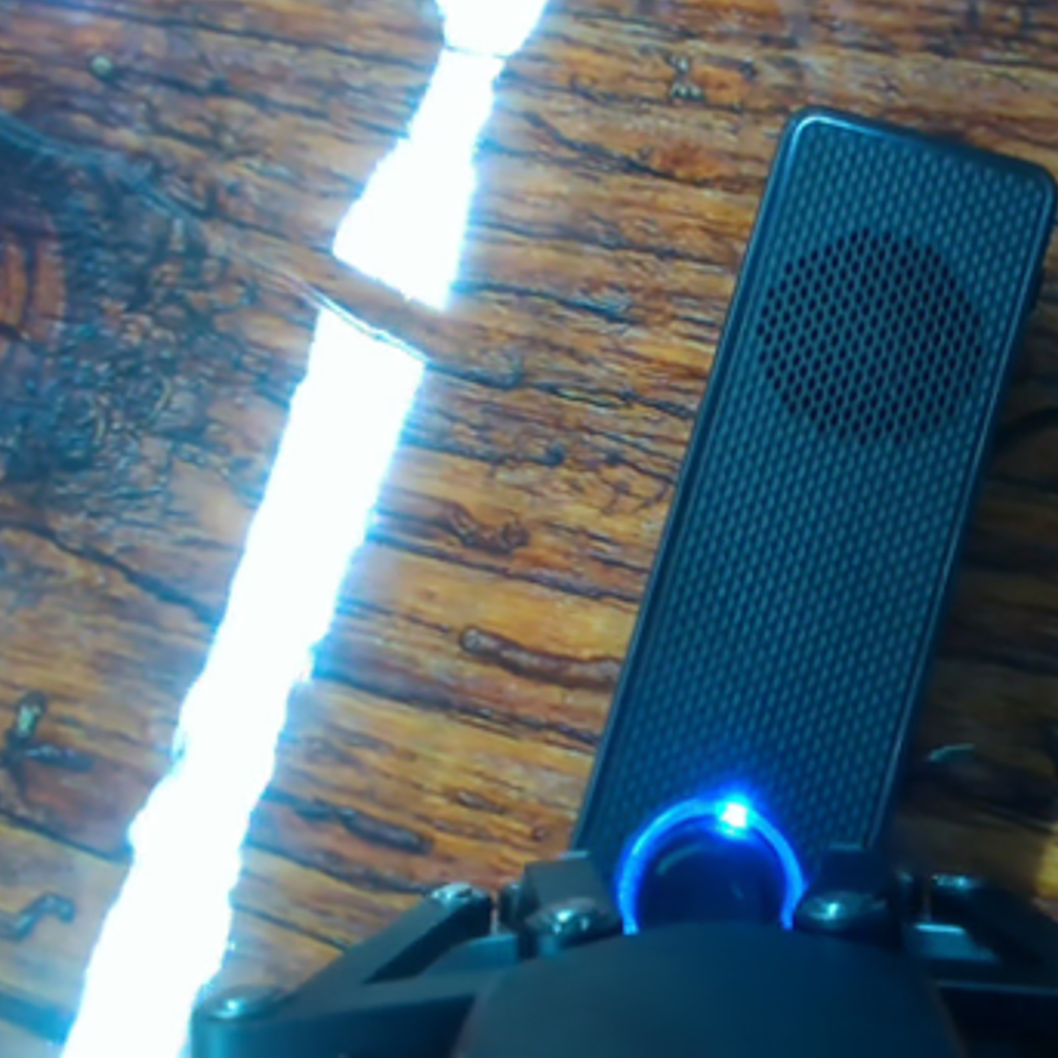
**Question:** How broad is the speaker at (x=778, y=658)? Tell me briefly.
**Answer:** I'd say 2.2 inches.

**Question:** The speaker at (x=778, y=658) — real length? Tell me briefly.
**Answer:** 5.6 inches, roughly.

**Question:** How far does the speaker at (x=778, y=658) lie from the point of view of this shot? Tell me briefly.
**Answer:** The camera is 10.7 inches from the speaker at (x=778, y=658).

